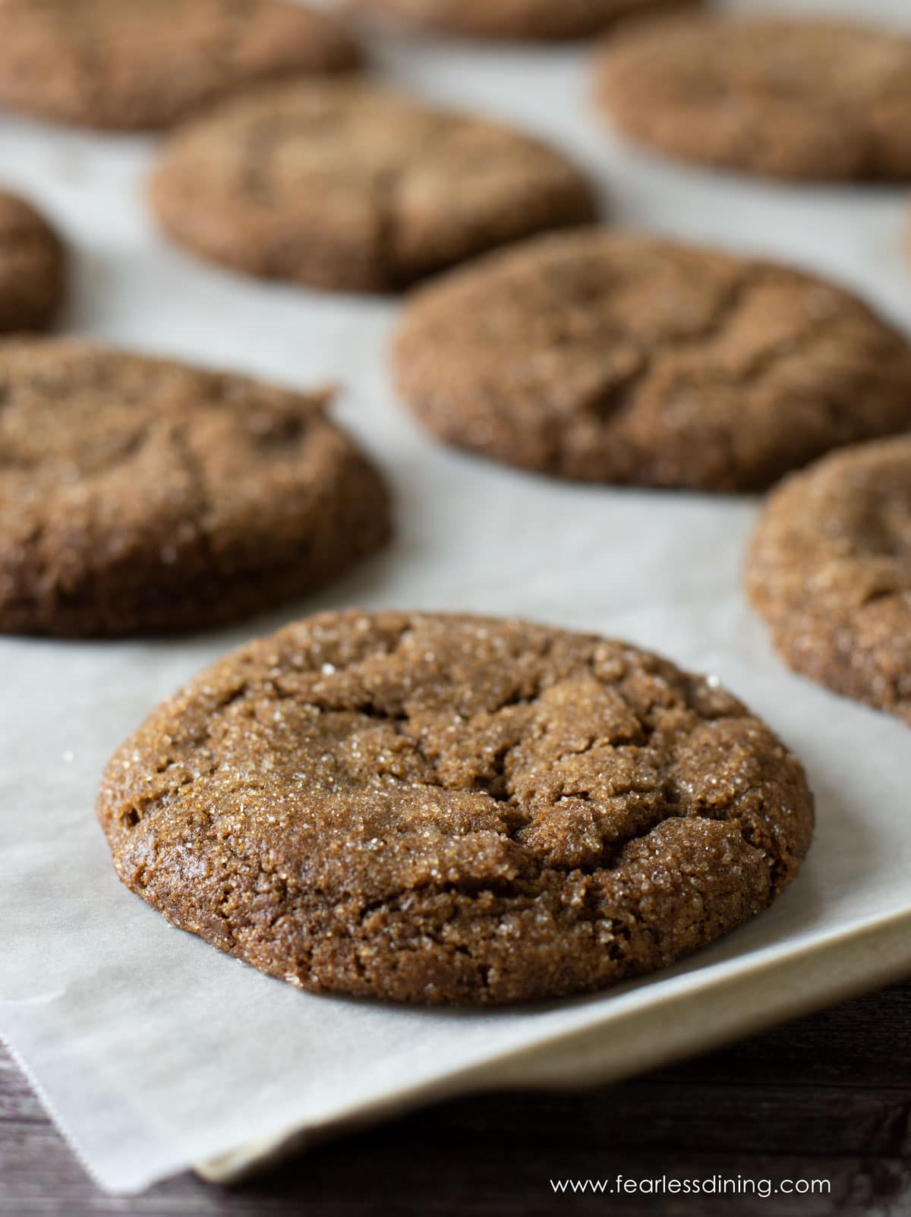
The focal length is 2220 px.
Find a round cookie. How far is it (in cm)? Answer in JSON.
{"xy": [454, 807], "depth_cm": 23.8}
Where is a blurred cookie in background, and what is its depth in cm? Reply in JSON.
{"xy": [355, 185], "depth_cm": 36.0}
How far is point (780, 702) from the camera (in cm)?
26.9
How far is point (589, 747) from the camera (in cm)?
24.7
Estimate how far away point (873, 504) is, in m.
0.286
